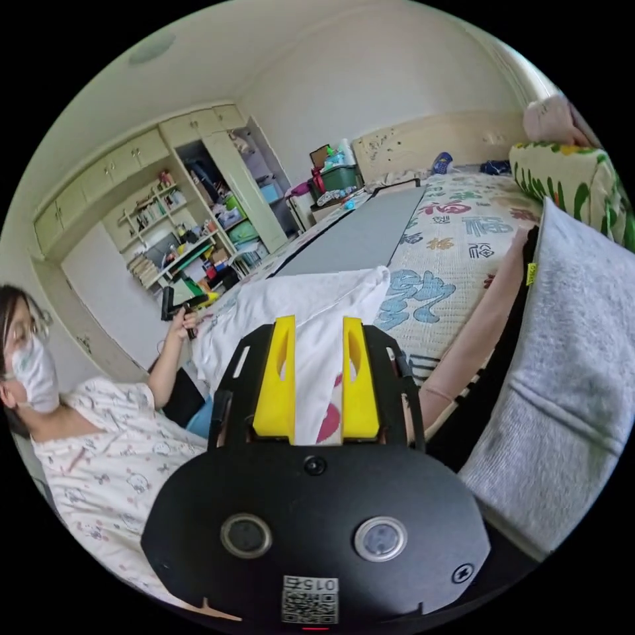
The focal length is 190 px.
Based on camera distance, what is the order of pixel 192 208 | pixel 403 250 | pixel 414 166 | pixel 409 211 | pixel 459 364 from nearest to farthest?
pixel 459 364, pixel 403 250, pixel 409 211, pixel 414 166, pixel 192 208

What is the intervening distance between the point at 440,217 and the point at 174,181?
3044 mm

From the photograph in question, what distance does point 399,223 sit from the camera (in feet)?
1.796

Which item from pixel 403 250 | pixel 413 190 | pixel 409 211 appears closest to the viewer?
pixel 403 250

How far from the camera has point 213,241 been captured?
1.992 meters

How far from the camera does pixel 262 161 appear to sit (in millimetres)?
2145

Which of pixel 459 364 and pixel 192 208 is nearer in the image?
pixel 459 364

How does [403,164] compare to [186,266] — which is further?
[186,266]

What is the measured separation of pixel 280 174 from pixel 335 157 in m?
1.060

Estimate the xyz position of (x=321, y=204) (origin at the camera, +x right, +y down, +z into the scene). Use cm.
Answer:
(2.7, -120.4, 171.6)

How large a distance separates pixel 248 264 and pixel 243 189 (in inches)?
40.91

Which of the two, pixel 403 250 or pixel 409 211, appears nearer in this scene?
pixel 403 250

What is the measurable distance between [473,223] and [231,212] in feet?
8.342

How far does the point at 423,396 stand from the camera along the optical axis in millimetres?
164

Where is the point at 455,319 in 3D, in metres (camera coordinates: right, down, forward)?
(0.196, -0.002, 0.227)

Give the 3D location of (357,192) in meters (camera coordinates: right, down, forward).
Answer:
(0.363, -1.198, 1.484)

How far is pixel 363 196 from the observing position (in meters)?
1.381

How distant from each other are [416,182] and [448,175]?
0.990ft

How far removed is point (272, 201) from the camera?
7.884 ft

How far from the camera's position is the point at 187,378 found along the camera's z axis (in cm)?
78.8

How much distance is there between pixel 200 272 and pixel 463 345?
2688 mm

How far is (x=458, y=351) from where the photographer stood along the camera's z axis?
173 mm

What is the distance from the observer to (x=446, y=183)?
2.583ft
